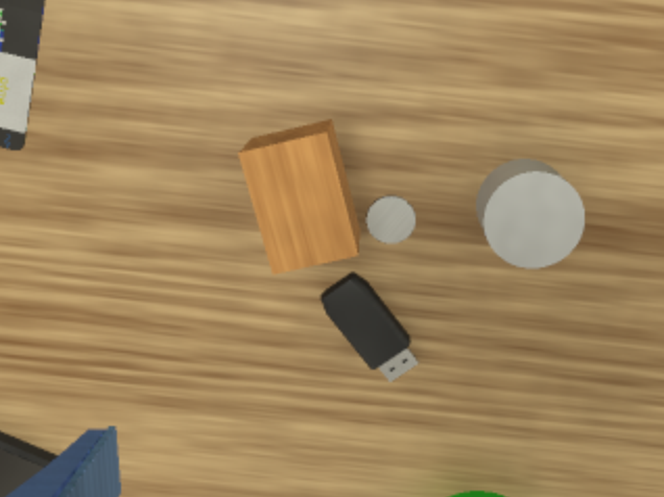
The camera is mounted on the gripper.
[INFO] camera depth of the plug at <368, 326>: 11.1 inches.
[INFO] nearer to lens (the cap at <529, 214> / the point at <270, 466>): The cap at <529, 214>.
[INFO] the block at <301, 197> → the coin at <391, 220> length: 1.7 inches.
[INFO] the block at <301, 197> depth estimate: 9.8 inches.
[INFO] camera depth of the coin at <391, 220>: 10.9 inches.
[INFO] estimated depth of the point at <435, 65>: 10.1 inches.
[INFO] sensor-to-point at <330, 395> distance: 12.0 inches.
